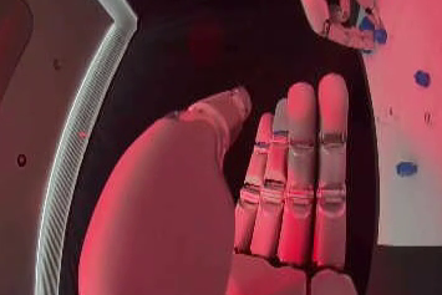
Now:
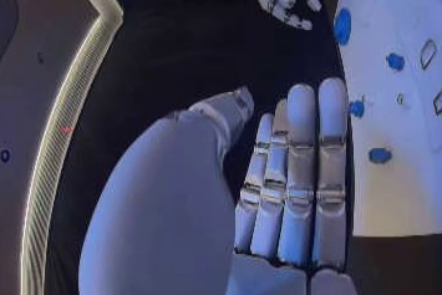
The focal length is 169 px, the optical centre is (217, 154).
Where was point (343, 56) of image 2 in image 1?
[366, 66]
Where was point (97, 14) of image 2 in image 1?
[112, 20]
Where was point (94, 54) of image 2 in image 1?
[109, 59]
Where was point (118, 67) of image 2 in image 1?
[135, 73]
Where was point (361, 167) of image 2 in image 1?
[387, 179]
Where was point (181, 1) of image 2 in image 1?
[196, 6]
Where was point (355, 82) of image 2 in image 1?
[379, 94]
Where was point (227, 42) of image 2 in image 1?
[244, 48]
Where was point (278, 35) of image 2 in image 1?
[295, 39]
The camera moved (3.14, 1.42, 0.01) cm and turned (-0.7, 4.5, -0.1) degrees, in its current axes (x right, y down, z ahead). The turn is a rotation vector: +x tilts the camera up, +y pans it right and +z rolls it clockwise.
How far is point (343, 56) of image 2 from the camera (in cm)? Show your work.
In image 1: (366, 66)
Lens distortion: too large to triangulate
Estimated depth ≈ 29.1 cm
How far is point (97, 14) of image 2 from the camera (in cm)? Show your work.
In image 1: (112, 20)
Lens distortion: too large to triangulate
Estimated depth ≈ 132.4 cm
